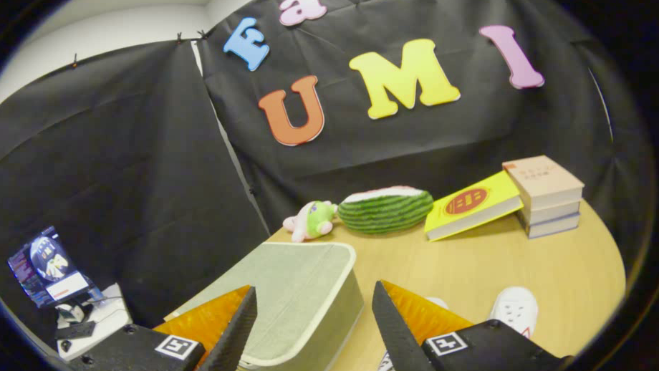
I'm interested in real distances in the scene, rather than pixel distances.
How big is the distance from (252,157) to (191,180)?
0.331 m

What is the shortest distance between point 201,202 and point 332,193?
2.084ft

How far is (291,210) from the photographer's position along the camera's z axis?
3.688ft

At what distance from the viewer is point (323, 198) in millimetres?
1015

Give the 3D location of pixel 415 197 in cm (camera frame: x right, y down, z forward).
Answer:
(24.5, 3.6, 62.2)

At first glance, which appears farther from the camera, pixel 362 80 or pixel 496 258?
pixel 362 80

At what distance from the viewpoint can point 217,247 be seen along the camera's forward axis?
1043mm

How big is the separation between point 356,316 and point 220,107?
3.784ft

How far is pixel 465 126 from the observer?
682 mm

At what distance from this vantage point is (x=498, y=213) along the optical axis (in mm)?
462

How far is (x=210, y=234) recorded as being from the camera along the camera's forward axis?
3.368 feet

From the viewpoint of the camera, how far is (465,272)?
39.9 centimetres

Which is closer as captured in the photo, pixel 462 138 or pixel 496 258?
pixel 496 258

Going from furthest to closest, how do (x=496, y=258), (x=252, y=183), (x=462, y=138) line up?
(x=252, y=183), (x=462, y=138), (x=496, y=258)

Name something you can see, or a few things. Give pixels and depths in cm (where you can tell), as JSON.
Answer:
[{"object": "yellow book", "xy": [471, 205], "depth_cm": 53.4}, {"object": "watermelon-shaped cushion", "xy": [387, 210], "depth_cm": 62.5}, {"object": "small plush toy", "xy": [312, 219], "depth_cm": 75.1}, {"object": "round wooden table", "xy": [493, 271], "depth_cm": 36.0}, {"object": "white stand", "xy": [108, 318]}, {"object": "white shoe", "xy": [514, 309]}]

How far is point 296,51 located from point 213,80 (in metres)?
0.493

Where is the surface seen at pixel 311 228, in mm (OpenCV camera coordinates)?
(-57, 164, 751)

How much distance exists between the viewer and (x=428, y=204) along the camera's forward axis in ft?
2.069
